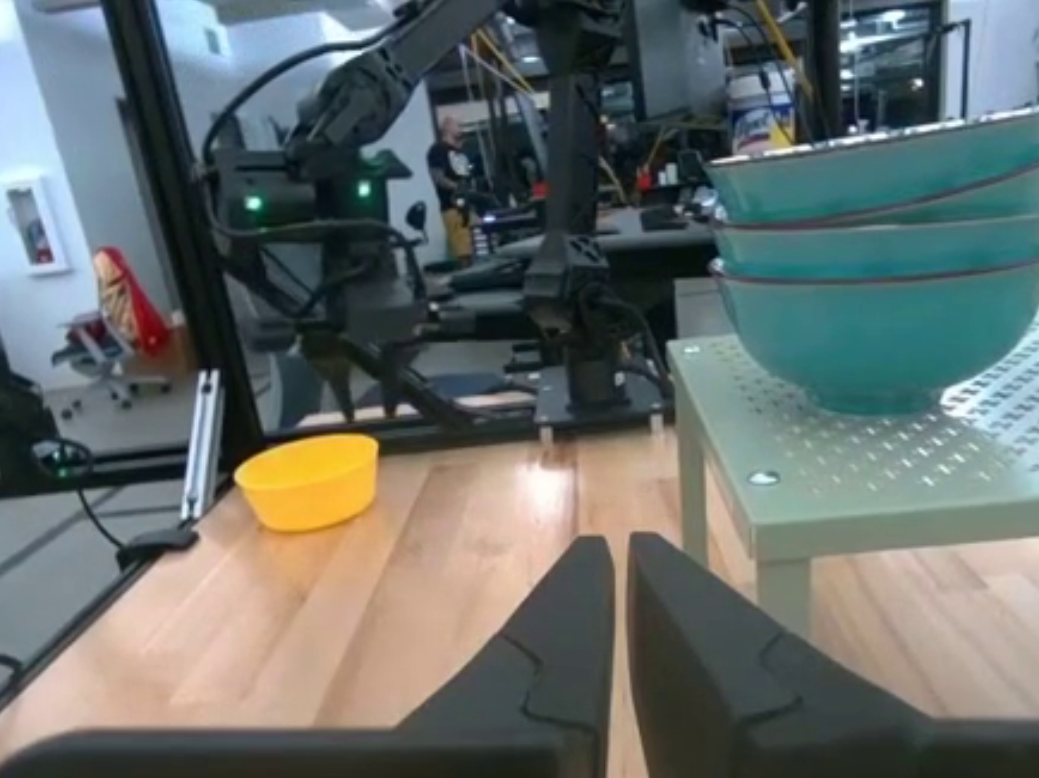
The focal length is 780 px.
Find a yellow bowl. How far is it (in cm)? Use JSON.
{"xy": [326, 496], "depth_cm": 62.0}
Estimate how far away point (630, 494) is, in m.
0.615
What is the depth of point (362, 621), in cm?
48.5
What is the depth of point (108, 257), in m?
4.665
